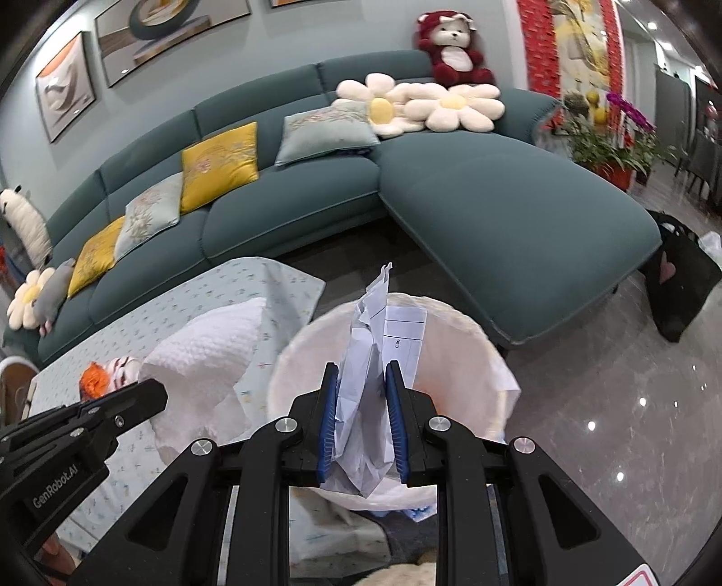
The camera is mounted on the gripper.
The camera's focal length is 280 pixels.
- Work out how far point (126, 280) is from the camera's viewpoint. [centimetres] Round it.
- 81 centimetres
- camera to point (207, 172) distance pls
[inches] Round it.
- 38 inches
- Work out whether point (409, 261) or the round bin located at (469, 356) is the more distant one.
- point (409, 261)
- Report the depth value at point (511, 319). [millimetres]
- 446 millimetres
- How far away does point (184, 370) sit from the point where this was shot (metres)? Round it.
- 0.12 metres
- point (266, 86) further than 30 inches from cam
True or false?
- true
